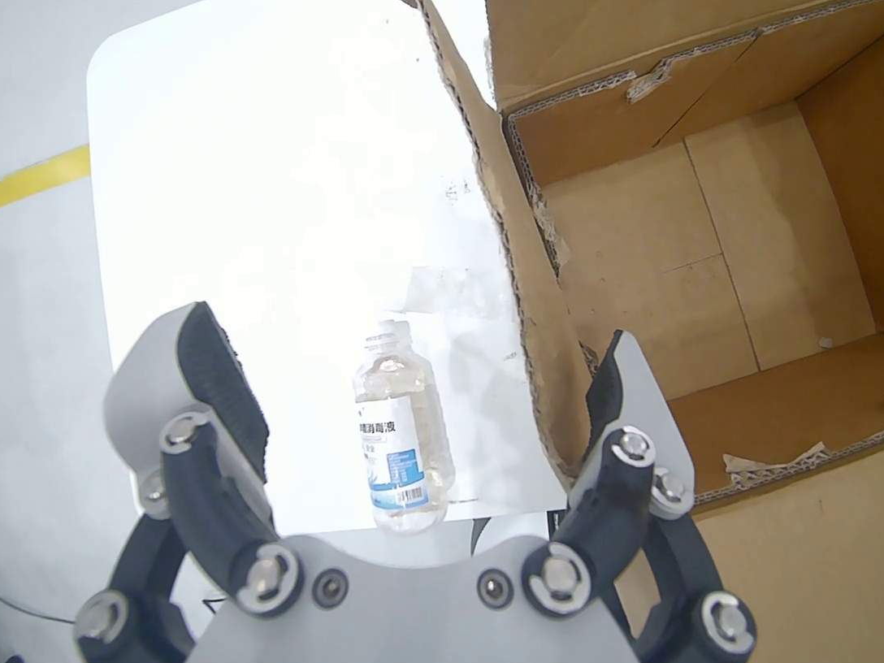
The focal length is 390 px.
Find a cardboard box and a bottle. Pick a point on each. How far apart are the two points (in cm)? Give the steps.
Cardboard box: pixel (715, 154), depth ≈ 33.6 cm
Bottle: pixel (394, 387), depth ≈ 32.4 cm
Difference in the image plane ≈ 35.3 cm
Depth difference = 33.6 − 32.4 = 1.2 cm
Distance = √(difference in the image plane² + depth difference²) = √(35.3² + 1.2²) = 35.3 cm
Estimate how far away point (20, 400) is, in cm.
116.3
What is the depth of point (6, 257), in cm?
117.0
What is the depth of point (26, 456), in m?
1.161
